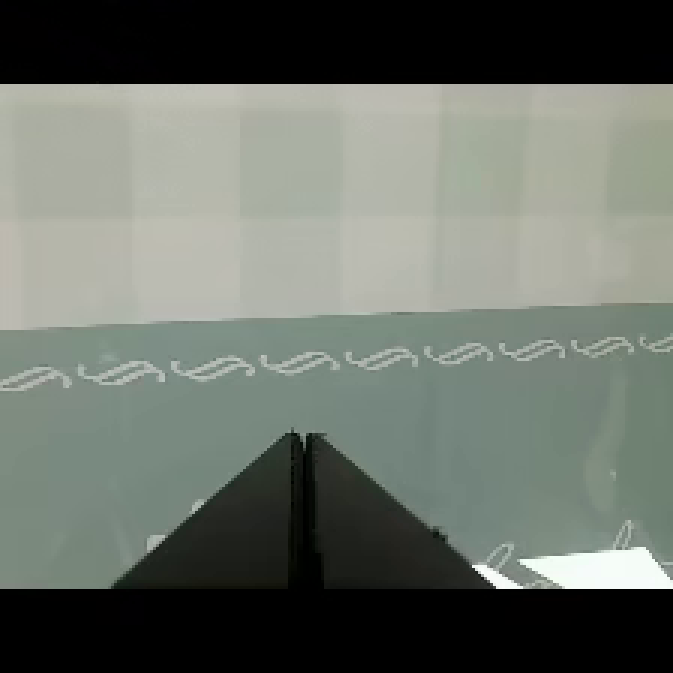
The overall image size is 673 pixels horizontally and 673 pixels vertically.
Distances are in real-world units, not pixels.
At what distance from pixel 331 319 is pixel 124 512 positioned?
0.369 feet

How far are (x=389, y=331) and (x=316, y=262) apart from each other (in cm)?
4.2

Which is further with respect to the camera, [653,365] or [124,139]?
[653,365]

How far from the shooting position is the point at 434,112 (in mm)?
283

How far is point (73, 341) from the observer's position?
0.267 metres

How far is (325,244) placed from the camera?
0.929 feet

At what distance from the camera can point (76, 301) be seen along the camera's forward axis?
265mm

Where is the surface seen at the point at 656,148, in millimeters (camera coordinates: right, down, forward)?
(147, -86, 310)

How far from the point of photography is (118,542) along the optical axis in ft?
0.947

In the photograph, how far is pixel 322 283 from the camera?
286 millimetres

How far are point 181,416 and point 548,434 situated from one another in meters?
0.165

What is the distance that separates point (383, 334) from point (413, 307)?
0.017m

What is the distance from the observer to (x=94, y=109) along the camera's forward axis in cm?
25.2

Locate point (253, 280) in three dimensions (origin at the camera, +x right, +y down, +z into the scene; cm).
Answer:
(-2.3, -2.6, 27.9)

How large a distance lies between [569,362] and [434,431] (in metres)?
0.069

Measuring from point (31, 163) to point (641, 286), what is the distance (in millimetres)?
258

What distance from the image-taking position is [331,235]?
0.928ft

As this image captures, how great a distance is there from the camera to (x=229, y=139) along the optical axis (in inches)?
10.46

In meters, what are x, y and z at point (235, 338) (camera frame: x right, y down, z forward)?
(-0.030, -0.004, 0.282)

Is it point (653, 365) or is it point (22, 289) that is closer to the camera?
point (22, 289)
